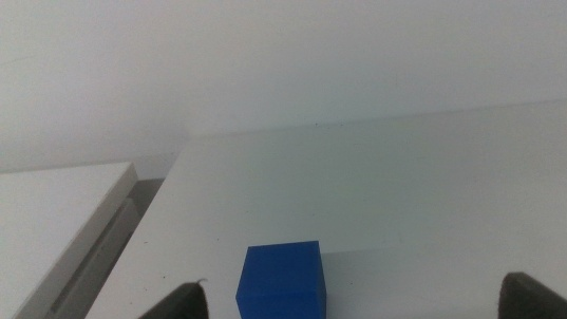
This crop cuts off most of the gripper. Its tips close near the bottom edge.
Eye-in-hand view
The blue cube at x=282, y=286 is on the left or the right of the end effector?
Left.

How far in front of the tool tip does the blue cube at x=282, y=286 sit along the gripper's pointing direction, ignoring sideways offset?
15.0 cm.

